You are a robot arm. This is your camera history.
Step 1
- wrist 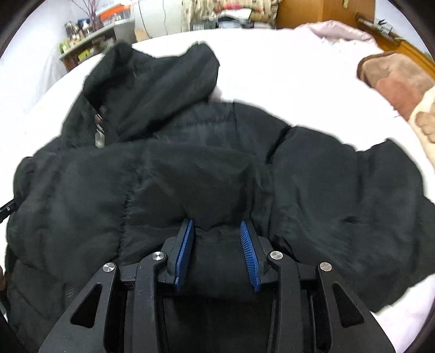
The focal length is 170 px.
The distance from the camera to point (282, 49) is 34.3 cm.
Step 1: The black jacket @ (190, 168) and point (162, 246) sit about 5.0 cm from each other.
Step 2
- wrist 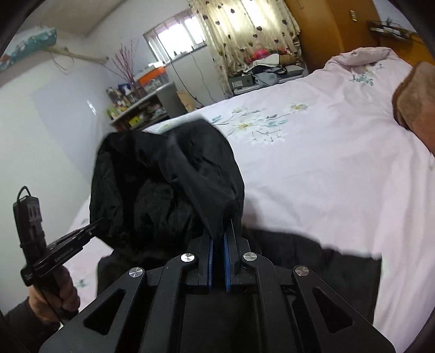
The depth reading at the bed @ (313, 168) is 29.4 cm.
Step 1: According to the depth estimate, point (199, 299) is 6.8 cm from the camera.
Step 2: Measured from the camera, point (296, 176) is 30.2 cm away.
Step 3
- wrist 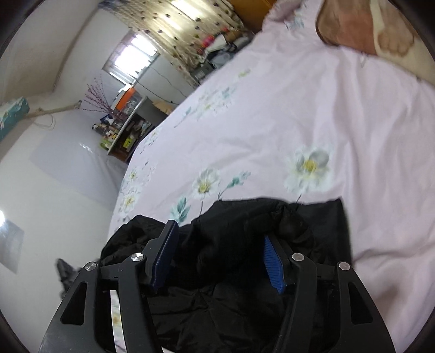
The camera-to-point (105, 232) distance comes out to 123.3 cm.
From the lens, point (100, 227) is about 121.9 cm away.
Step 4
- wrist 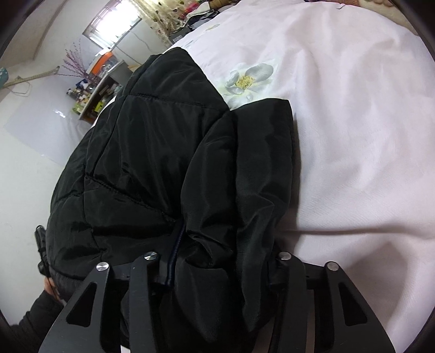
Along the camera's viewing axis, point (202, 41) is 40.4 cm out.
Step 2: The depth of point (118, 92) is 148.3 cm.
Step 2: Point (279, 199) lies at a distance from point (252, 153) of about 16.7 cm.
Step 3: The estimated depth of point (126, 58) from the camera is 129.7 cm.
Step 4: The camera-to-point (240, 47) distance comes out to 23.6 cm.
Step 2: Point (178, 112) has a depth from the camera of 153.9 cm.
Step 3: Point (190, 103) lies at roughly 87.2 cm from the camera.
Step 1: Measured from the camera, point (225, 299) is 6.8 cm away.
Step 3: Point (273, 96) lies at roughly 40.7 cm from the camera.
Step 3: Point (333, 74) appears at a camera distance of 27.3 cm.
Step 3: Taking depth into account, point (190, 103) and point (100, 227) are 130.5 cm apart.
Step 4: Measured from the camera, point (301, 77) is 12.6 cm away.
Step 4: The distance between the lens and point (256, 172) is 9.1 cm.
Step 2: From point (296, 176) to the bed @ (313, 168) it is 4.0 cm.
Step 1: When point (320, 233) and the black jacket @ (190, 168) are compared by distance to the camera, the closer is point (320, 233).
